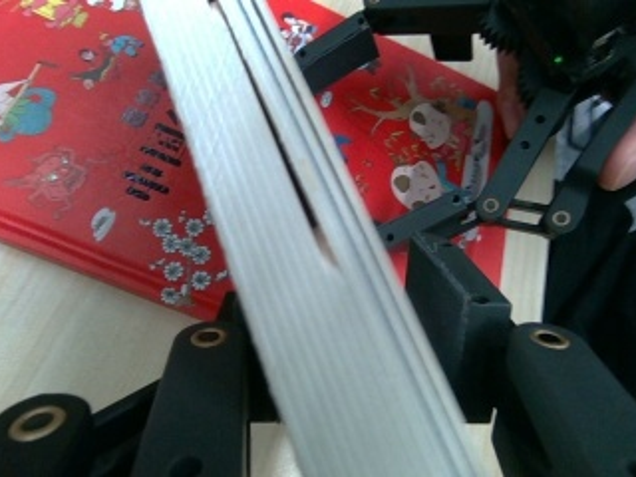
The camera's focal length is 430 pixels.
Can you measure the surface at x=462, y=221 to the red book at x=62, y=150, in m?
0.151 meters

Checking: how far is the red book at x=62, y=150 from my camera right now, in m?
0.160 meters

How far does the surface at x=539, y=116 lie from the point of view of this shot, in m?
0.149 meters

Estimate how far from the lens the surface at x=537, y=255 is. (Unit: m)
0.219 meters

Depth of the surface at x=159, y=167 from the viewer, in m?
0.168 meters

Need depth of the surface at x=199, y=313 from the camera. (Unit: m)
0.153 meters

